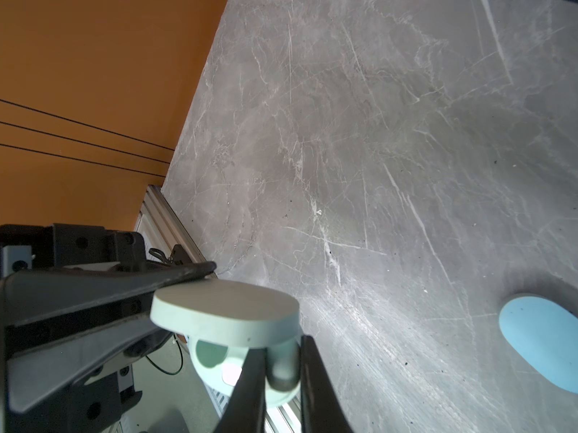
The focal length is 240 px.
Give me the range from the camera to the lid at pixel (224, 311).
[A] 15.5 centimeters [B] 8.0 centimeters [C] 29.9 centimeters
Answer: B
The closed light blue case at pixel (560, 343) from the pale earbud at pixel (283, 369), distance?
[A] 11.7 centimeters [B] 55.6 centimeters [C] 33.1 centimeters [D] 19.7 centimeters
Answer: D
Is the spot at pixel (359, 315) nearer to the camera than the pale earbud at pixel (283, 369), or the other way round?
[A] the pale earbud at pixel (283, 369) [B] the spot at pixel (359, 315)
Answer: A
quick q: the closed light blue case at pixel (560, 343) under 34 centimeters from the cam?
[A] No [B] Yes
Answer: B
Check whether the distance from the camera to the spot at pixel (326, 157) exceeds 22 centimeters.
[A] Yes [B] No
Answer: A
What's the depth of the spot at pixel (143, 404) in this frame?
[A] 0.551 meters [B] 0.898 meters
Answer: A
